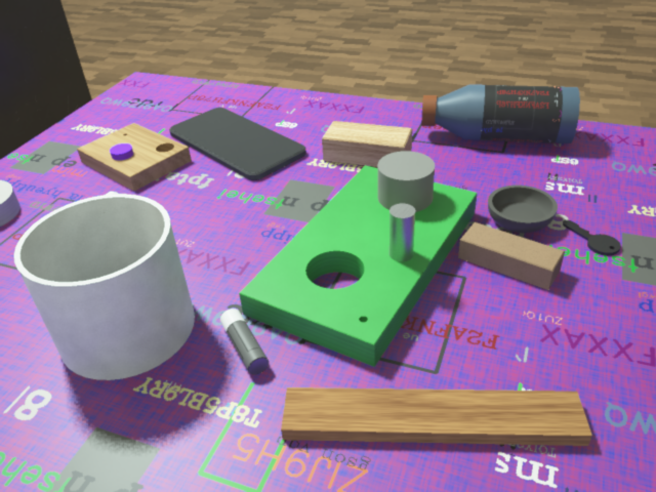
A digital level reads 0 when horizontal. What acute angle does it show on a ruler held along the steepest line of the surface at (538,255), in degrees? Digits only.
0
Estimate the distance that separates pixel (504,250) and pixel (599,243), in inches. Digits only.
3.3
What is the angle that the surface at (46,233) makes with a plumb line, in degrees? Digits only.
0
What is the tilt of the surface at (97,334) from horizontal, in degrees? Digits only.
90
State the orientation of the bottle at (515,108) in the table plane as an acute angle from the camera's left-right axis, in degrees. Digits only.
11
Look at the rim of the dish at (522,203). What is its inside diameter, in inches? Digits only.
1.8
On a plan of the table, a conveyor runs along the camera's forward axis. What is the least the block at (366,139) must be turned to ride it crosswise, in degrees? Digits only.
17
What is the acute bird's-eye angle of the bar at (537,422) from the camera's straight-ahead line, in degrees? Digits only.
84
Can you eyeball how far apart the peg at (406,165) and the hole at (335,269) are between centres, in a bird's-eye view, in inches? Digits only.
4.1
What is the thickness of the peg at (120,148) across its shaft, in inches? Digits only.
0.8
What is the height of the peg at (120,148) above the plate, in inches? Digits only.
0.3
